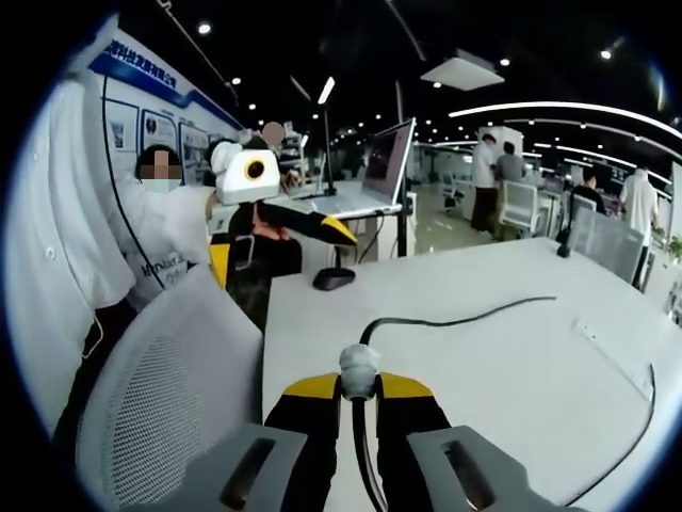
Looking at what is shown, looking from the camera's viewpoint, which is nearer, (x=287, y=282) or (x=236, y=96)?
(x=287, y=282)

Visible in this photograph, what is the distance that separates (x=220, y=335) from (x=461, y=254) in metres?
0.663

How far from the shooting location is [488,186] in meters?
2.739

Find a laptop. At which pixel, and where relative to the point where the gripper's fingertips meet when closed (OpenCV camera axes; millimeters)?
(368, 176), offset (60, -394, 668)

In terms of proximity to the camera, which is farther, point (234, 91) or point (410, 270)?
point (234, 91)

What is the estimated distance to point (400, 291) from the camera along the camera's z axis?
1.552 ft

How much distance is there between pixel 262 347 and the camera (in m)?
0.353

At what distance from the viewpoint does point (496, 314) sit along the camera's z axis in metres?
0.369

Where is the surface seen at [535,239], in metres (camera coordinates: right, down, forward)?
(0.835, -0.120, 0.766)

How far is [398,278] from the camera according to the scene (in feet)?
1.724

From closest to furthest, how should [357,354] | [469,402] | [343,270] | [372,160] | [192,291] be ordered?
[357,354] < [469,402] < [192,291] < [343,270] < [372,160]

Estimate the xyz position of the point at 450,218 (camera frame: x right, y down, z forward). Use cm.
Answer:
(196.6, -94.6, 410.7)

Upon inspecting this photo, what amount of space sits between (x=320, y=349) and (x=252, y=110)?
5062 mm

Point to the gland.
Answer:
(358, 368)

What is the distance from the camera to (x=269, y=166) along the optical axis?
240 millimetres

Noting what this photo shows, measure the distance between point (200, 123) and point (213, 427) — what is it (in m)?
3.372

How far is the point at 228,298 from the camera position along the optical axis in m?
0.326

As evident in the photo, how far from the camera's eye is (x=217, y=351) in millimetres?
255

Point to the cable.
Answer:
[457,321]

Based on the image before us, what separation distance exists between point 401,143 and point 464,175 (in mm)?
4739
